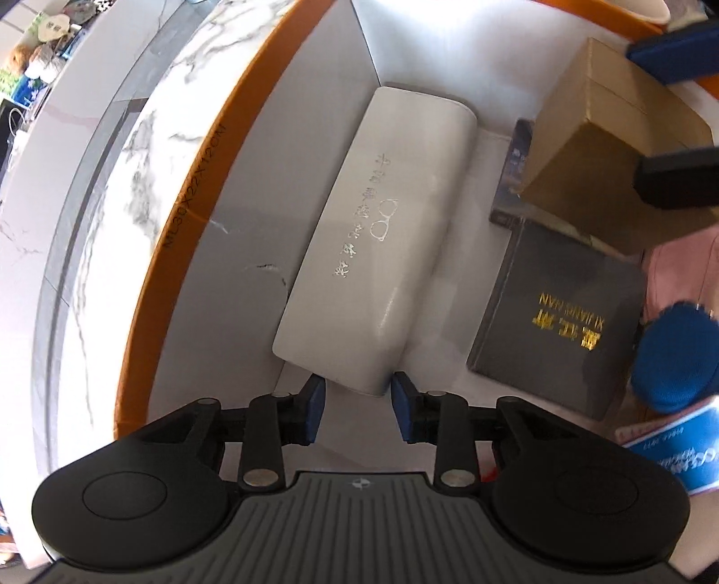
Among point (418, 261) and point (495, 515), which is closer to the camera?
point (495, 515)

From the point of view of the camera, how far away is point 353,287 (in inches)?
5.39

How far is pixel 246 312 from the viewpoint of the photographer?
12.5 cm

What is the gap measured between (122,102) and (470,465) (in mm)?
1494

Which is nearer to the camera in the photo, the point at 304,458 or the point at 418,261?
the point at 418,261

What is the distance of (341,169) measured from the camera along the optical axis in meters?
0.140

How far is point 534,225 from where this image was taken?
0.421 feet

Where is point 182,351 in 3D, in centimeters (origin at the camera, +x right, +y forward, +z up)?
(-5.9, 9.9, -1.7)

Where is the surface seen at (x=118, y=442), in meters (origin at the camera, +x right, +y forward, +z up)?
(-0.058, 0.060, -0.034)

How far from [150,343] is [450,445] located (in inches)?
3.45

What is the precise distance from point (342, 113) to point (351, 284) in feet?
0.237

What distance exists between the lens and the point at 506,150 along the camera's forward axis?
14.9 cm

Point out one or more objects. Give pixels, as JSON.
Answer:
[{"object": "white glasses case", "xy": [378, 238]}]

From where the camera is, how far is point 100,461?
0.051 meters

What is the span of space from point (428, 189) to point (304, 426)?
4.03 inches

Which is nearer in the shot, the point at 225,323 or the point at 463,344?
the point at 225,323

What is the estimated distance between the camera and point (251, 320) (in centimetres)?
13.0

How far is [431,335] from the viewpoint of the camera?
15.6cm
